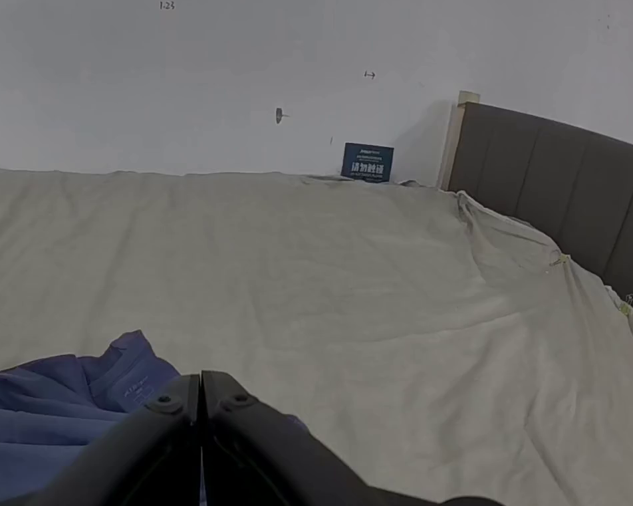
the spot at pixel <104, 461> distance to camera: 5.8 centimeters
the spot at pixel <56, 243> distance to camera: 48.0 centimeters
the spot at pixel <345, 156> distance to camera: 116.7 centimeters
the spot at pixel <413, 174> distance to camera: 128.3 centimeters
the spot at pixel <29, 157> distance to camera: 83.2 centimeters
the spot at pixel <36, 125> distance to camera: 80.3 centimeters
